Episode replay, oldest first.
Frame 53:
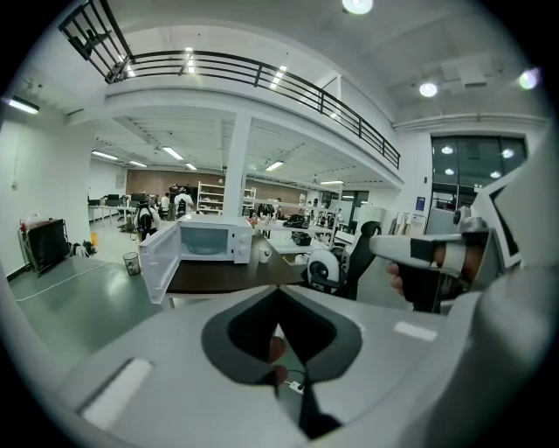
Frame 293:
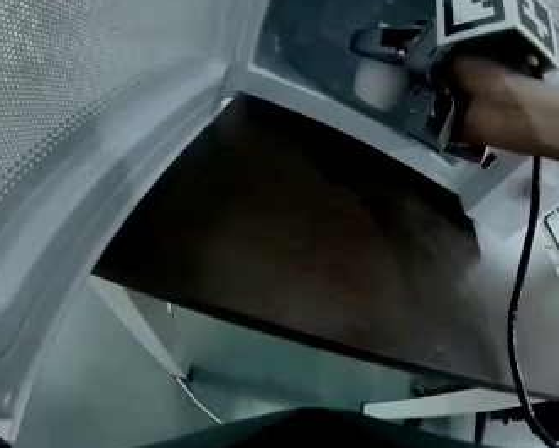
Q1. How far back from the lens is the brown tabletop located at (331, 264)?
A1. 0.6 feet

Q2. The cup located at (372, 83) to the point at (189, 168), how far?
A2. 0.7 feet

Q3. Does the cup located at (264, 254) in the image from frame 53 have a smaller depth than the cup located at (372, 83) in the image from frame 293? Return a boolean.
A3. false

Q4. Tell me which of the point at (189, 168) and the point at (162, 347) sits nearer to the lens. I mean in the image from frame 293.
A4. the point at (189, 168)

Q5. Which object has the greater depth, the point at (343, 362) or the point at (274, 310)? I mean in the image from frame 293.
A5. the point at (343, 362)

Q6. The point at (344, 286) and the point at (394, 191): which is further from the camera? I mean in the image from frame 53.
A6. the point at (394, 191)

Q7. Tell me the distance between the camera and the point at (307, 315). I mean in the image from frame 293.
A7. 0.5 feet

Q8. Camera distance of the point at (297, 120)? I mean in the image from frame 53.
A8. 5.7 feet

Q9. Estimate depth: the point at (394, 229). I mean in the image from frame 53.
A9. 11.9 feet

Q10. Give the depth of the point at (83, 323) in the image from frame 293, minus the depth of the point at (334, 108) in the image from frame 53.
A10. -4.6 feet

